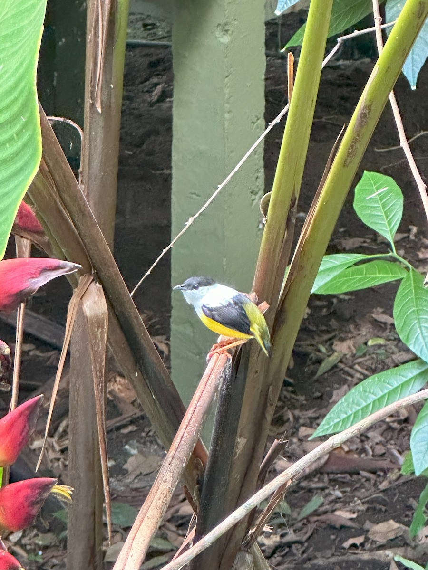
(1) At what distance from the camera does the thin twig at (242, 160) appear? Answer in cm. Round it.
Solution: 74 centimeters.
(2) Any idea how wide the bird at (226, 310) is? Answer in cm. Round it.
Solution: 5 centimeters.
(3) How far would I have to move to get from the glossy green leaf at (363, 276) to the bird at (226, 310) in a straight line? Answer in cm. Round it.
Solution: 18 centimeters.
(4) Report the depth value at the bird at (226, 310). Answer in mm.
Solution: 815 millimeters.
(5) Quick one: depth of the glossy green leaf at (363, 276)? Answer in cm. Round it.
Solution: 90 centimeters.
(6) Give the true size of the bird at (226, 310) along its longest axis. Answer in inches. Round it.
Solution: 4 inches.
